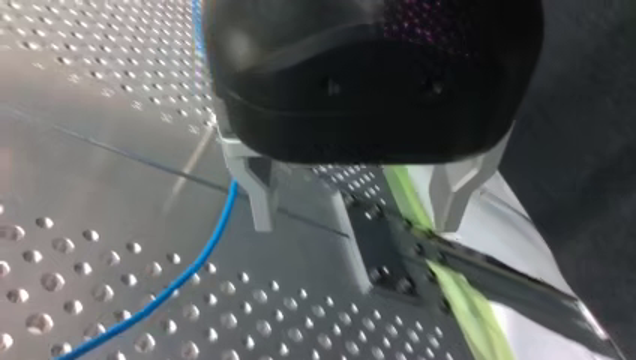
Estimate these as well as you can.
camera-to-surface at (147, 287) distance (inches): 8.5
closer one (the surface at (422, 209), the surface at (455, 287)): surface at (455, 287)
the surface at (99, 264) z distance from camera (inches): 8.2
